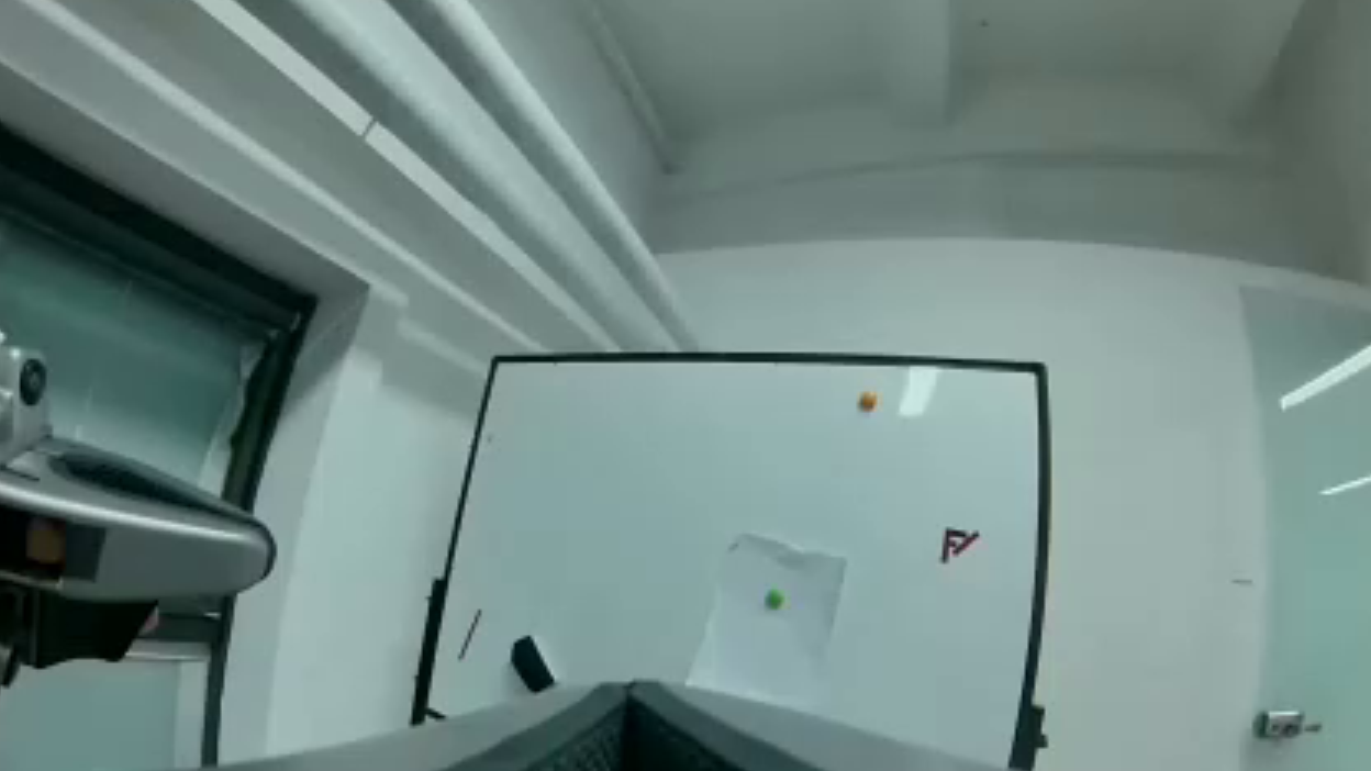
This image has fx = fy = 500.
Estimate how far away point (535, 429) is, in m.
1.130
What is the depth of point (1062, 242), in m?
1.370
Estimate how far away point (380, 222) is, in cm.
113.4
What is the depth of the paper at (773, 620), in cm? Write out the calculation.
Real size ≈ 20.6 cm
Edge pixels: (712, 607), (828, 632)
Size in the image = sqrt((828 - 712)^2 + (632 - 607)^2) = 119 px
Depth = focal length * real size / size in the image = 500 * 20.6 / 119 = 86.6 cm
